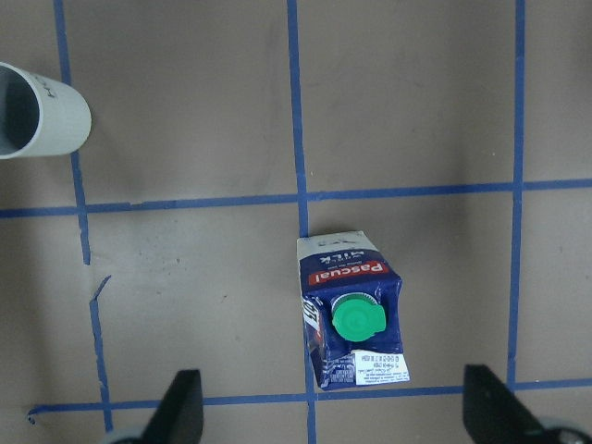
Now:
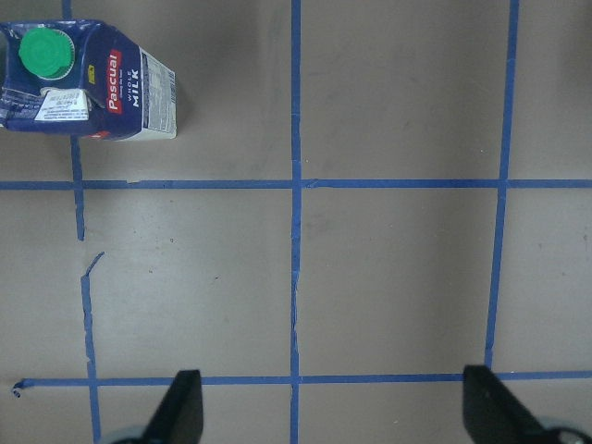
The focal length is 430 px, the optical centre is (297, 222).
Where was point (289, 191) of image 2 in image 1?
[295, 205]
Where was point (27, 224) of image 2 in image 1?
[33, 251]
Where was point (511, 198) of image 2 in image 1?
[527, 201]
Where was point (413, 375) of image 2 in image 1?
[433, 388]
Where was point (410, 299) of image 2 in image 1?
[425, 310]
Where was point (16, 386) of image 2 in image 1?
[30, 412]
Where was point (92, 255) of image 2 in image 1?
[99, 279]
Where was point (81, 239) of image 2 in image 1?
[87, 263]
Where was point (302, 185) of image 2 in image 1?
[308, 198]
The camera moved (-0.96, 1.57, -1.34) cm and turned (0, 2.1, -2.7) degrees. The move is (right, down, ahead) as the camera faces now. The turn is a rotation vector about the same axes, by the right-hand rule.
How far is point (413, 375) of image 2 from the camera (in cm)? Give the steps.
Same point in image 1: (433, 388)
Lens distortion: small
Corrected for the turn = (433, 388) rotated by (0, -2.1, 2.7) degrees = (408, 392)
Shift in y = 392 - 375 = 17 px
Pixels from centre = 392 - 222 = 170 px
Depth = (focal length * move down - pixels from centre * move ahead) / shift = (430 * 1.57 - 170 * (-1.34)) / 17 = (675.1 - (-227.8)) / 17 = 902.9 / 17 = 53.1 cm
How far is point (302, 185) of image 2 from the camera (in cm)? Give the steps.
Same point in image 1: (308, 198)
Lens distortion: small
Corrected for the turn = (308, 198) rotated by (0, -2.1, 2.7) degrees = (293, 198)
Shift in y = 198 - 185 = 13 px
Pixels from centre = 198 - 222 = -24 px
Depth = (focal length * move down - pixels from centre * move ahead) / shift = (430 * 1.57 - (-24) * (-1.34)) / 13 = (675.1 - 32.16) / 13 = 642.94 / 13 = 49.5 cm
